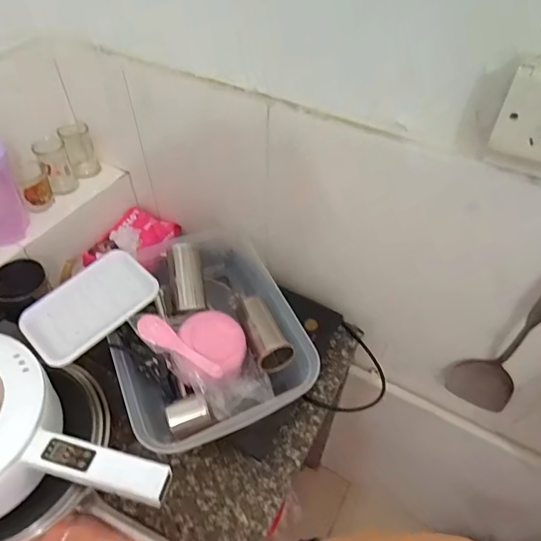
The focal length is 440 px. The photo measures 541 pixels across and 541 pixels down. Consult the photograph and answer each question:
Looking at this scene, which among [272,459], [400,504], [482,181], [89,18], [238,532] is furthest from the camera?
[400,504]

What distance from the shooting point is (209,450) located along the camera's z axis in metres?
0.667

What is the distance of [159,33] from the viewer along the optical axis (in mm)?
919

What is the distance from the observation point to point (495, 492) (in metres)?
1.146

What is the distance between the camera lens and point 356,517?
140.4 cm

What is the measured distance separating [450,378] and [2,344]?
70.7 centimetres

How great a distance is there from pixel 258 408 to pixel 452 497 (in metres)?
0.933

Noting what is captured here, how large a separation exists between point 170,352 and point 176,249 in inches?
6.50

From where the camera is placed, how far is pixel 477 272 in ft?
2.064

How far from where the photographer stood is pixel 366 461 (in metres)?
1.353

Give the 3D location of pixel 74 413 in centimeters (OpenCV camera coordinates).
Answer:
(-28.6, 20.9, 63.5)

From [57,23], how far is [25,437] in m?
0.640

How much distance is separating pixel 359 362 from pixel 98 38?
2.558ft

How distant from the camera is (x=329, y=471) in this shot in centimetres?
144.2

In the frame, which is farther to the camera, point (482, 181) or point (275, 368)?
point (275, 368)

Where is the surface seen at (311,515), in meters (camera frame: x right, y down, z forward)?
(0.133, 0.796, 1.421)

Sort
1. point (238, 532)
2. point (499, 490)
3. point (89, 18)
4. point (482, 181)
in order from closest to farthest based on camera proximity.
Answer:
point (482, 181) → point (238, 532) → point (89, 18) → point (499, 490)

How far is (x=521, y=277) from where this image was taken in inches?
22.54

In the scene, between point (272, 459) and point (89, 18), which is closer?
point (272, 459)

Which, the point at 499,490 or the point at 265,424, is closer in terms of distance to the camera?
the point at 265,424

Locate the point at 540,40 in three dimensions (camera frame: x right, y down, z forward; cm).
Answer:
(24.0, -20.4, 38.8)

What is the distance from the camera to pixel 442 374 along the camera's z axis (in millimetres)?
805

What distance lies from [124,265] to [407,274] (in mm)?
461
